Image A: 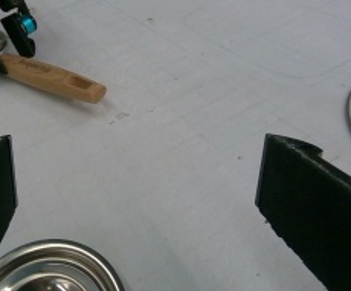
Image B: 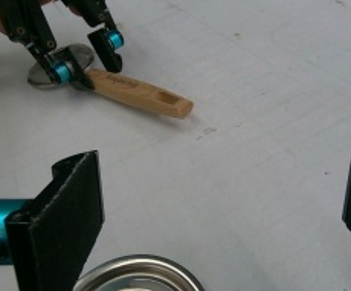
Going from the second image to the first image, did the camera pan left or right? right
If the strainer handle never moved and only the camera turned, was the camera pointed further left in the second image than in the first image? yes
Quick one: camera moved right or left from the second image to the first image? right
